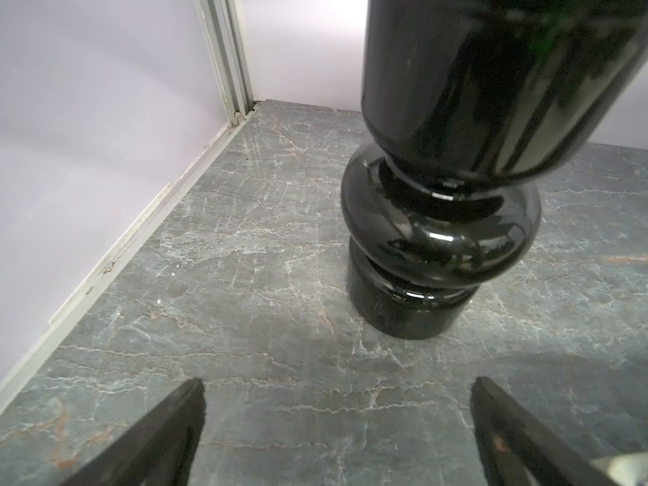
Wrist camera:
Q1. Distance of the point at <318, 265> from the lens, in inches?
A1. about 9 inches

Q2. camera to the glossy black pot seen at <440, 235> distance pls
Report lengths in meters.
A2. about 0.12 meters

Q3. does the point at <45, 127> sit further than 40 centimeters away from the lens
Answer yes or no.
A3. no

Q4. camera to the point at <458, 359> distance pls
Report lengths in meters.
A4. about 0.18 meters

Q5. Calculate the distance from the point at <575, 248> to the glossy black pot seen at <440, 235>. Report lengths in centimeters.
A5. about 21 centimeters

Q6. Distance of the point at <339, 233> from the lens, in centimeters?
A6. about 25 centimeters

